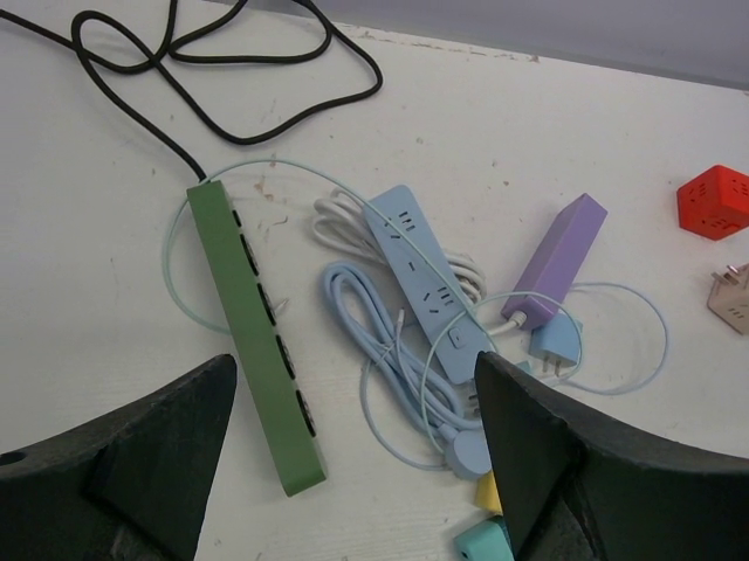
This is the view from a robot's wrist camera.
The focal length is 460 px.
Question: I need the width of the green power strip seen at column 263, row 357.
Answer: 3.0 cm

Question: Kindly provide the distance between the green power strip seen at column 263, row 357 and the plug seen at column 555, row 344.
Answer: 26.4 cm

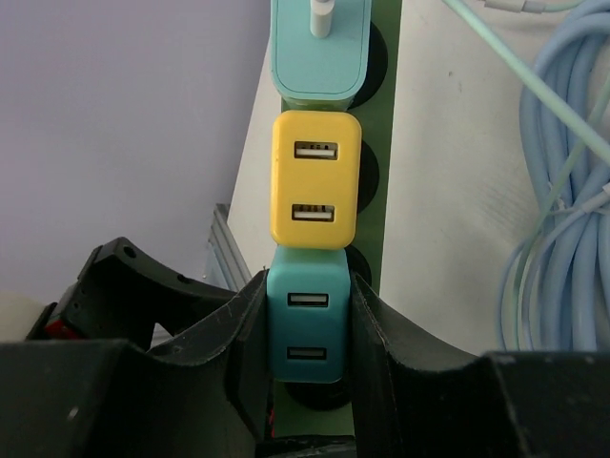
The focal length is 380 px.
Question: I need the width of the yellow plug seen at column 316, row 143.
Answer: 2.4 cm

Question: Kindly provide the distance between the yellow plug seen at column 316, row 143 and the teal plug seen at column 308, row 281.
Answer: 4.0 cm

